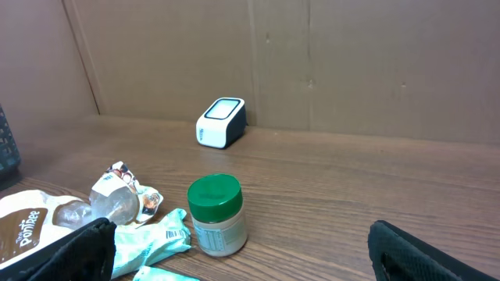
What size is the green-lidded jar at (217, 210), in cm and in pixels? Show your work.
Actual size ≈ 10.1 cm
Edges: (210, 174), (226, 255)
Size in the image = √((226 - 210)² + (255 - 174)²) = 83 px
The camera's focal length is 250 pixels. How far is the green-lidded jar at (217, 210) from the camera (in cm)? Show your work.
Distance from the camera = focal length × actual size / size in the image = 250 × 10.1 / 83 = 30.4 cm
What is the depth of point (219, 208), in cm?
28.4
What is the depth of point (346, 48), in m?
0.54
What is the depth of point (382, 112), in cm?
55.6
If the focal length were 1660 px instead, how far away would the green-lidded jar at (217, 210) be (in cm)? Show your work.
Distance from the camera = focal length × actual size / size in the image = 1660 × 10.1 / 83 = 202.0 cm
